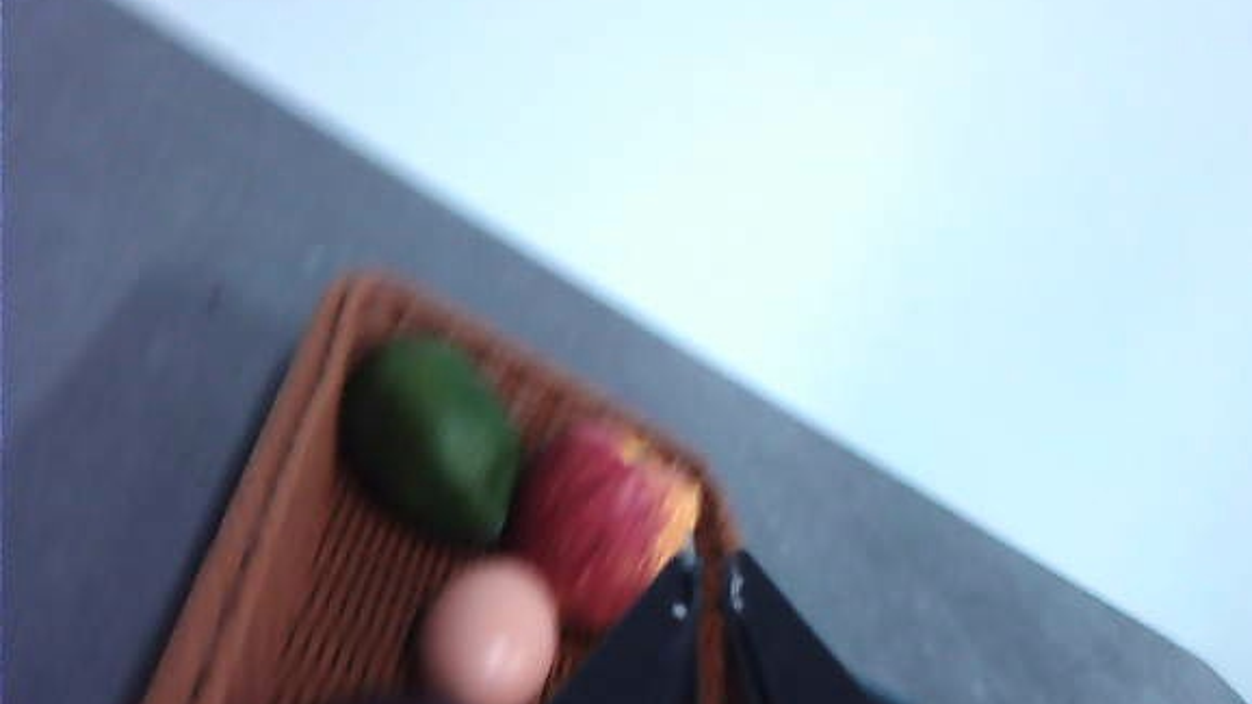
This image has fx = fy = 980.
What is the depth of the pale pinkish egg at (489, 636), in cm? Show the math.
Real size ≈ 4.3 cm
Edge pixels: (434, 600), (546, 674)
Size in pixels = sqrt((546 - 434)^2 + (674 - 600)^2) = 134 px
Distance = focal length * real size / size in pixels = 980 * 4.3 / 134 = 31.4 cm
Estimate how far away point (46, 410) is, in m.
0.32
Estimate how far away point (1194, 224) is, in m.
0.84
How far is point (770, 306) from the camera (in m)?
0.81
